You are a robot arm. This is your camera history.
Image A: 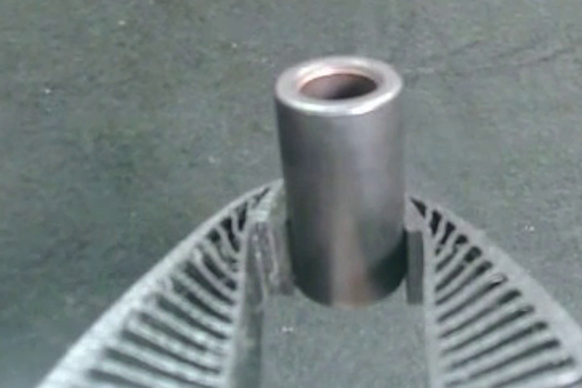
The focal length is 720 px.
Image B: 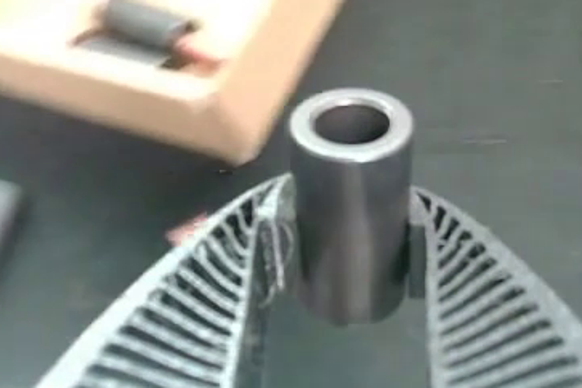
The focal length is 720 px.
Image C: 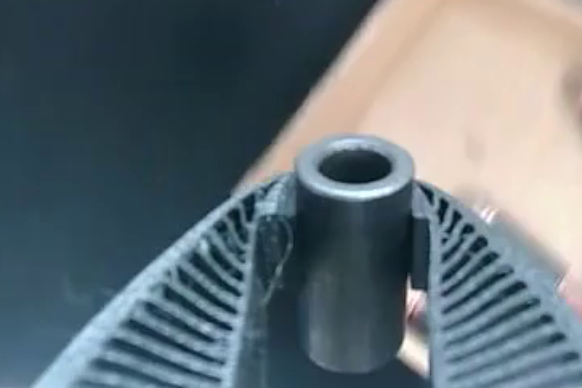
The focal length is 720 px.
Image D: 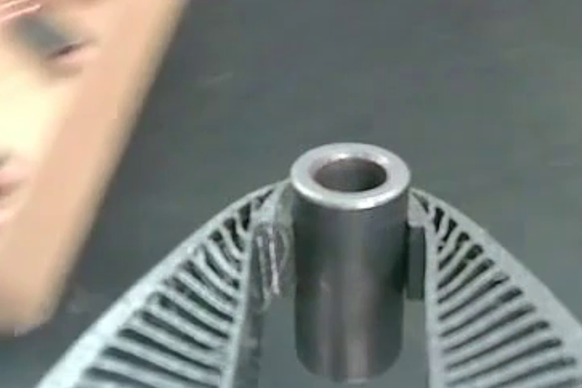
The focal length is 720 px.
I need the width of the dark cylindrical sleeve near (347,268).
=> I'd estimate 19 mm.
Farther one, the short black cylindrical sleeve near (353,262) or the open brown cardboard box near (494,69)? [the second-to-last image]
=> The open brown cardboard box is more distant.
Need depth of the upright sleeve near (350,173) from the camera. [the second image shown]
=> 109 mm, roughly.
